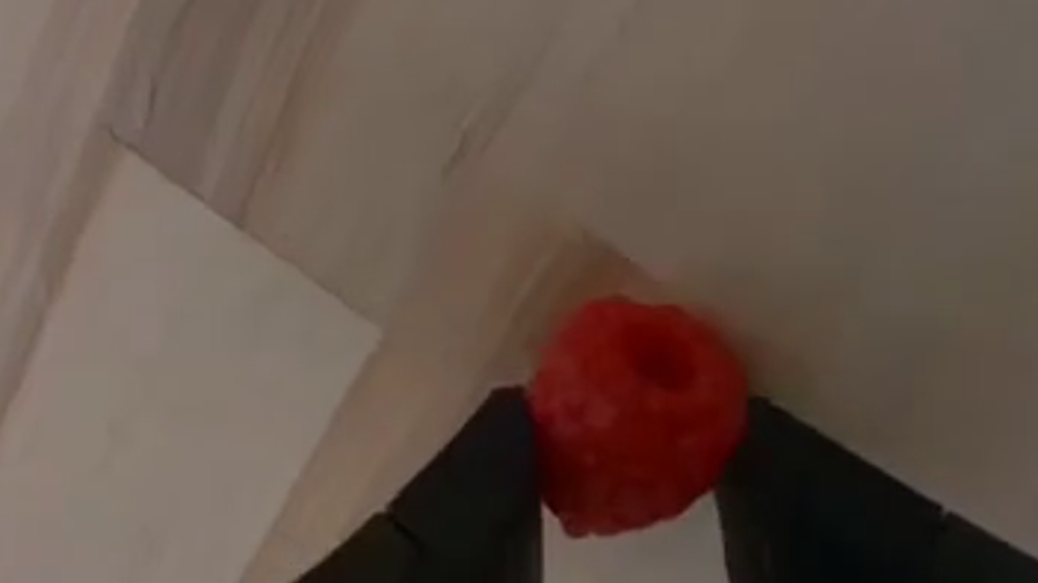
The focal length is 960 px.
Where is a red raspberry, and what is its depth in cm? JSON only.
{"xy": [631, 415], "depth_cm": 8.8}
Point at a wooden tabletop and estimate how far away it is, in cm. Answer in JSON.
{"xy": [1009, 90], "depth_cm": 8.9}
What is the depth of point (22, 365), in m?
0.13
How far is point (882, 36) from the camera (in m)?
0.09
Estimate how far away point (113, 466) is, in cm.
13.0
